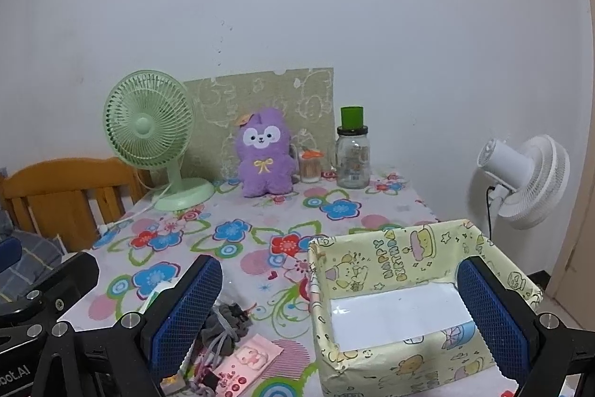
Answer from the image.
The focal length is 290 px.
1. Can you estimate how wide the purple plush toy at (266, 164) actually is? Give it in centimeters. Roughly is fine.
I'd say 13 centimeters.
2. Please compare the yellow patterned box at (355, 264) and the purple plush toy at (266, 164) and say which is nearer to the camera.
The yellow patterned box is closest.
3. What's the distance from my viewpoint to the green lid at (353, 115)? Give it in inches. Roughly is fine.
Somewhere near 25 inches.
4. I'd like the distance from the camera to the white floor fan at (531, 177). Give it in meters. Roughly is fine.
Somewhere near 0.68 meters.
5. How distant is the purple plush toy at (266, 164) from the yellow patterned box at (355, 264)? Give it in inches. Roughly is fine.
16 inches or so.
